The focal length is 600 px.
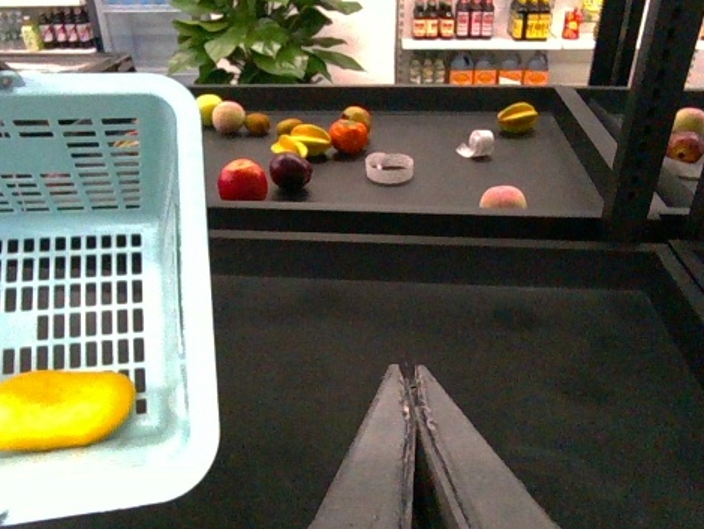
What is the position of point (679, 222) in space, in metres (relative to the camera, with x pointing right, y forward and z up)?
(0.513, 0.935, 0.066)

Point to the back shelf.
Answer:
(432, 179)

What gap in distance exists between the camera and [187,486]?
1.124 feet

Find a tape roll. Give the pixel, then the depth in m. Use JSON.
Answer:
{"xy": [388, 165], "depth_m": 1.235}

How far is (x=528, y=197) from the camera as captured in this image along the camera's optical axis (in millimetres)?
1130

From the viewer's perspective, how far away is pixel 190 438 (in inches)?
14.05

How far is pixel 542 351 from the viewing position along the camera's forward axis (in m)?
0.76

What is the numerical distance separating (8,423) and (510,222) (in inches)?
28.86

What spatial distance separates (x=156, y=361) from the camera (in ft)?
1.74

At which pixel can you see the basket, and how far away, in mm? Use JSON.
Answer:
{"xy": [187, 254], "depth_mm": 381}

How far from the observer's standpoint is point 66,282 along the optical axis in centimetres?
53.4

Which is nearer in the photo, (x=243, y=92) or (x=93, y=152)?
(x=93, y=152)

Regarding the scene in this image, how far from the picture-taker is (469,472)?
7.3 cm

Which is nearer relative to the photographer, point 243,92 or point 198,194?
point 198,194

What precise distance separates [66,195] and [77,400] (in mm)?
179

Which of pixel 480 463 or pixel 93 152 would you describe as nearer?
pixel 480 463

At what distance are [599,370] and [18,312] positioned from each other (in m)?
0.64

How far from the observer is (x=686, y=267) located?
2.716ft

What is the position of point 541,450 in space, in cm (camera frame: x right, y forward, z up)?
(19.9, 63.4, -19.5)

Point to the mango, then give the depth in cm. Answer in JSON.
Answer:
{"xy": [51, 411], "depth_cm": 45.1}

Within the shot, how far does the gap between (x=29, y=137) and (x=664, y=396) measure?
0.70 meters
